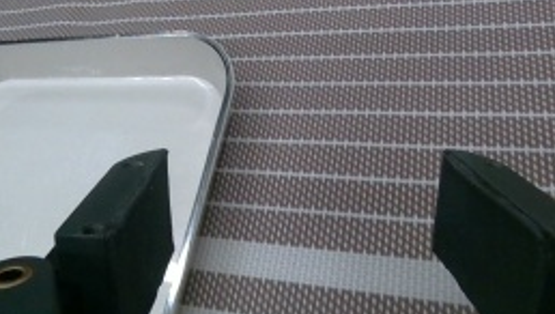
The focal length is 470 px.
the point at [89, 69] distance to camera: 205 millimeters
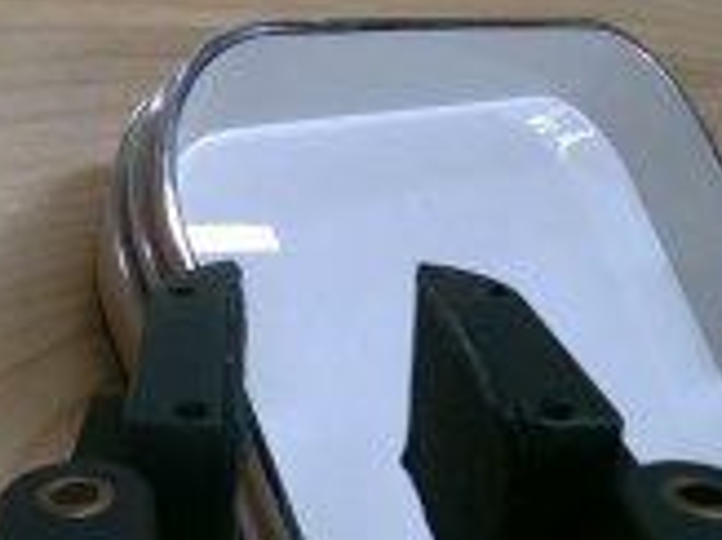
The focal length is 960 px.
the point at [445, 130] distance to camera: 201 millimeters
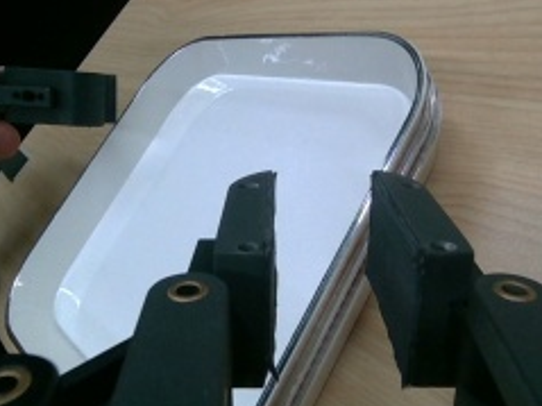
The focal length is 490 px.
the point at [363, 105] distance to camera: 178 millimeters
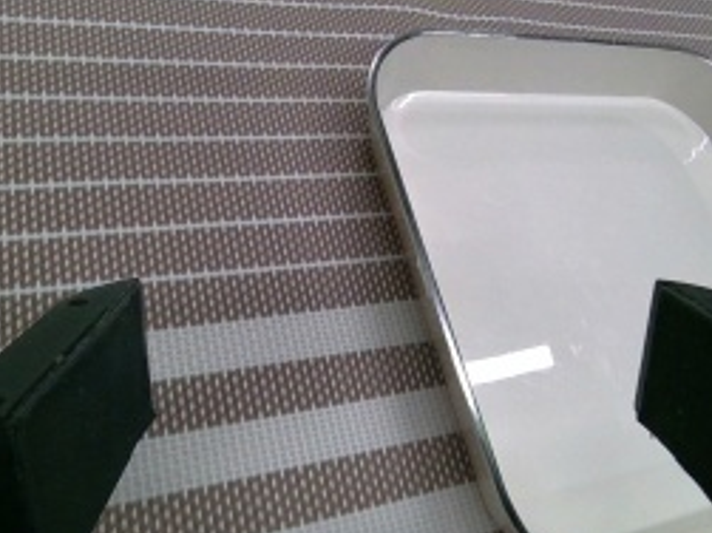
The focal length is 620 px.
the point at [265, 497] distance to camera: 123 millimeters
